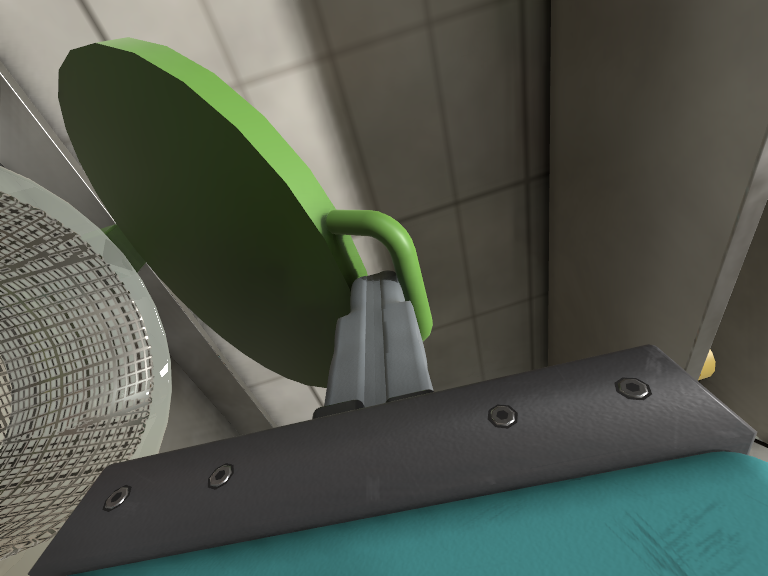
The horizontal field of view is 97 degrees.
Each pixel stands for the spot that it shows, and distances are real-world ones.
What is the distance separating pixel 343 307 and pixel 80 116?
18.0 centimetres

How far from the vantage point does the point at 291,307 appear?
0.197 meters

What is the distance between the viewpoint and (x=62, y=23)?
30.7 centimetres

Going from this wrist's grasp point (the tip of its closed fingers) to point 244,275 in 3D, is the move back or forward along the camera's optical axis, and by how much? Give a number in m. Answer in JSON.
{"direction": "forward", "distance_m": 0.051}

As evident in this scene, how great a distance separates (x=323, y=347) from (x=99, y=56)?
0.170 m

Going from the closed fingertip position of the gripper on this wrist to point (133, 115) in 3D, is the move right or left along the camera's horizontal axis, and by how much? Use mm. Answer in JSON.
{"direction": "left", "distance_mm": 114}

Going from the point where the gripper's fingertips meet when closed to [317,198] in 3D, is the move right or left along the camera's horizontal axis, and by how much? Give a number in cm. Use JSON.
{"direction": "left", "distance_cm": 2.5}

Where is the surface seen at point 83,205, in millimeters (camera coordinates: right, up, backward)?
(-327, 90, -373)

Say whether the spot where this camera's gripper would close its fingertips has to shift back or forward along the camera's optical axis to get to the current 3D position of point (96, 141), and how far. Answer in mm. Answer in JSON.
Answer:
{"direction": "forward", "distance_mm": 43}

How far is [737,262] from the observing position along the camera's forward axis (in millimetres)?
263

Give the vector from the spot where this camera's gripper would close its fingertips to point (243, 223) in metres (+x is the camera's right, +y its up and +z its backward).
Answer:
(-0.067, 0.034, -0.015)

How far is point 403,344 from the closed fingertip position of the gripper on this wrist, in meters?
0.056

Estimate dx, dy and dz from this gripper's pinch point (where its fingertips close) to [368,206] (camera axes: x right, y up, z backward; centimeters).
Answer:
(-1.8, 10.7, -28.8)

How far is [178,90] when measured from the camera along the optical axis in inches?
5.18

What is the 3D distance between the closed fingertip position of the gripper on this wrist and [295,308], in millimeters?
65

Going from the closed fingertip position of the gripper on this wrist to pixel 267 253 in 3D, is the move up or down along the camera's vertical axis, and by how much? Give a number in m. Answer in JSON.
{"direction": "up", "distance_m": 0.020}

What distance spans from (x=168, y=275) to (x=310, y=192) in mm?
205

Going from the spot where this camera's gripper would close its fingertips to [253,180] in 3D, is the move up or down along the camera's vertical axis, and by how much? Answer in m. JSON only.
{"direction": "up", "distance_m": 0.047}

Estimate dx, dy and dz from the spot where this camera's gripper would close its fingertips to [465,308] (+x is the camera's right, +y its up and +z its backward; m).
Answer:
(0.135, -0.031, -0.405)

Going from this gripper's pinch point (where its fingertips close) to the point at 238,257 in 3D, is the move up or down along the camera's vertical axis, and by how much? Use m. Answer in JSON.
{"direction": "up", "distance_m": 0.019}
